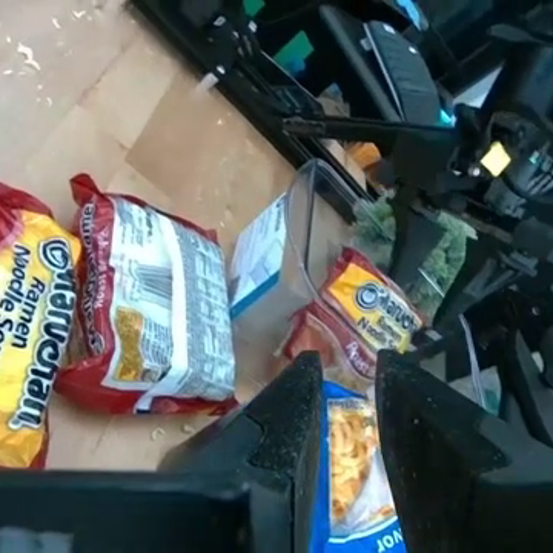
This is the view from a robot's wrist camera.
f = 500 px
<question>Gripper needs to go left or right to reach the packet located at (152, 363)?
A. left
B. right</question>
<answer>A</answer>
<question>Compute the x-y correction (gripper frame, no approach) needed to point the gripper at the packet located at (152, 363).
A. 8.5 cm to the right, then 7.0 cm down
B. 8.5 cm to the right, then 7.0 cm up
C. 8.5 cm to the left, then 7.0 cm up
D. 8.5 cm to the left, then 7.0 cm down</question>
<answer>D</answer>
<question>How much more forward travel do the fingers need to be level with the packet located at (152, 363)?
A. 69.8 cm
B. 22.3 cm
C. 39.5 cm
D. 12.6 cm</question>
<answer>D</answer>
